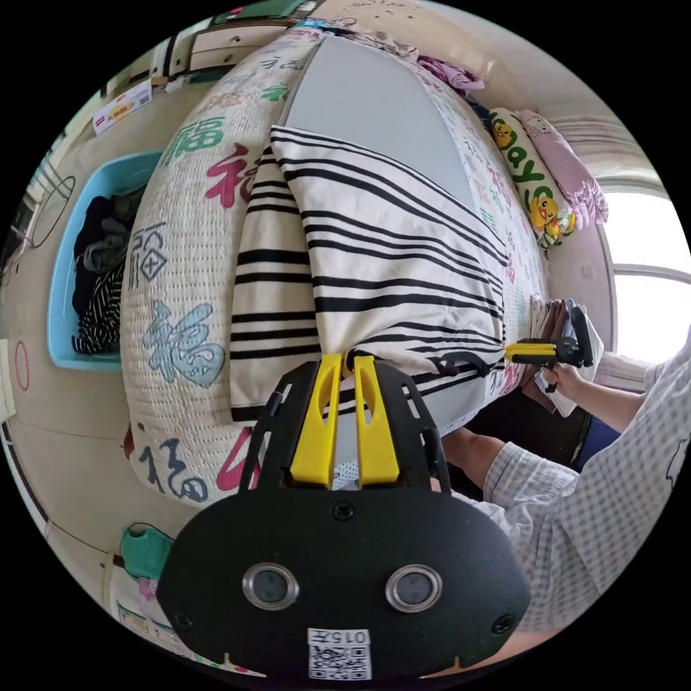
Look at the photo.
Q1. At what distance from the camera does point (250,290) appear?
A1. About 14.3 centimetres.

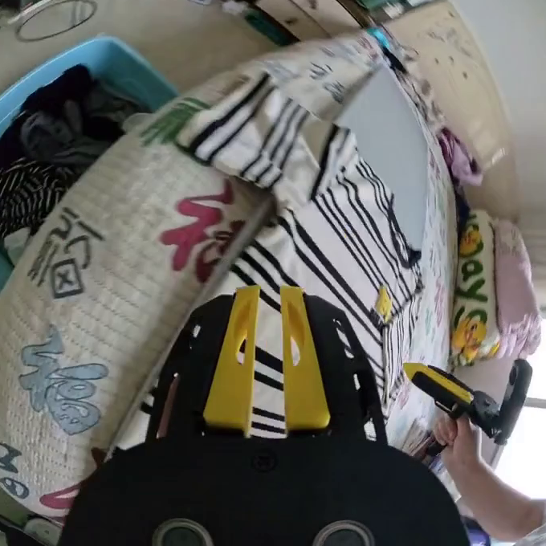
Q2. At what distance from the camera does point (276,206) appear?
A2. About 21.4 centimetres.

